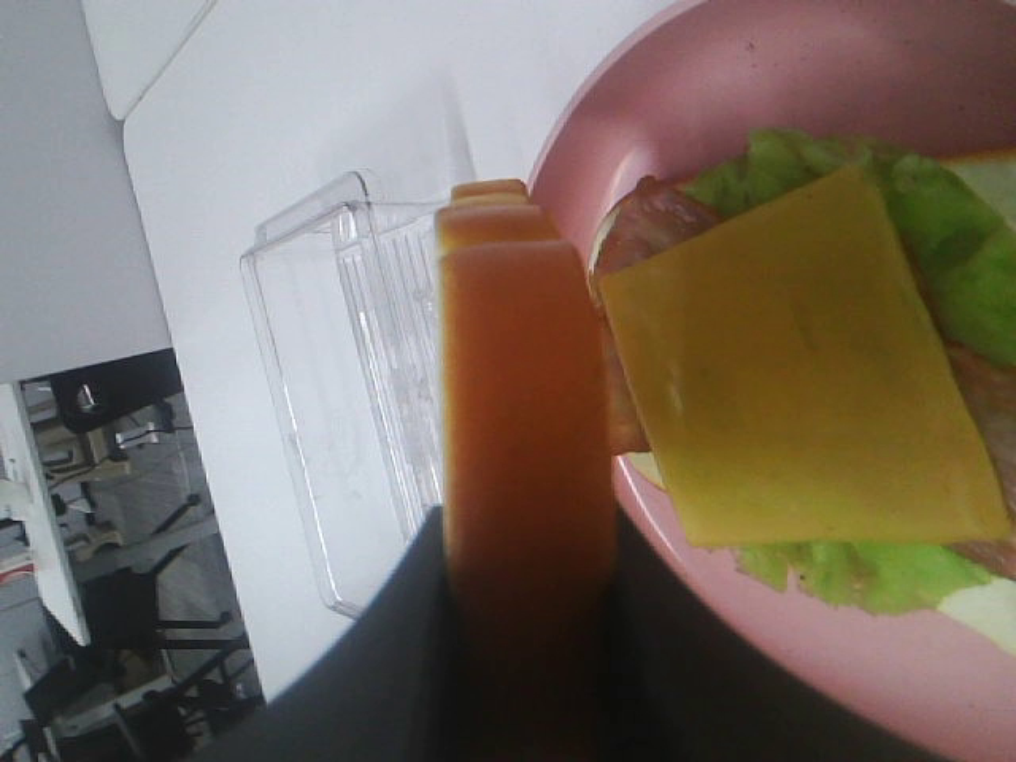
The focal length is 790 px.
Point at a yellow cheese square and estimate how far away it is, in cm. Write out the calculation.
Location: (799, 400)
Endpoints: (724, 223), (855, 540)
Size in the image = sqrt((855 - 724)^2 + (540 - 223)^2) = 343 px
Physical size: about 8.0 cm
Distance = focal length * physical size / size in the image = 790 * 8.0 / 343 = 18.4 cm
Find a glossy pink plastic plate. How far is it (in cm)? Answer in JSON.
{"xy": [912, 72], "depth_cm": 17.9}
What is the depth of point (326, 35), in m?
0.383
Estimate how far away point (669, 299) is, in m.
0.209
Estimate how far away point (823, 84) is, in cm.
19.6
